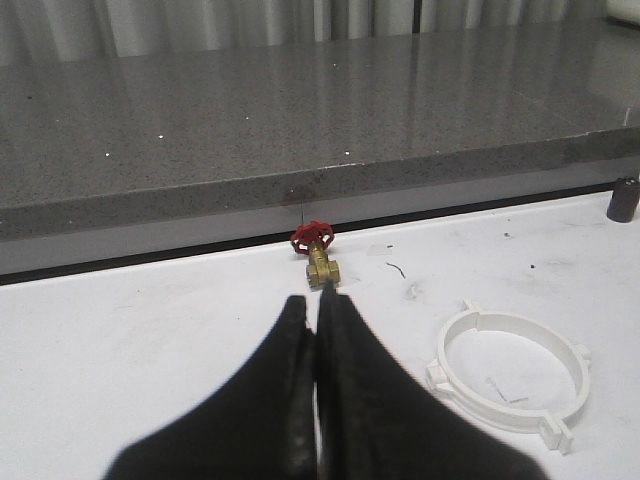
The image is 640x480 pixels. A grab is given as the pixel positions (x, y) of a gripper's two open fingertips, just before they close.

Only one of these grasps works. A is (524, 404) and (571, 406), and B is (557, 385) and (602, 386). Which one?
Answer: B

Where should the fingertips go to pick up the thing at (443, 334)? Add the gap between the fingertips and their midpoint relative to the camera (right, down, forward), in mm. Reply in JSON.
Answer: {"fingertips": [[429, 335], [461, 348]], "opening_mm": 31, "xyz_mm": [116, 116, 457]}

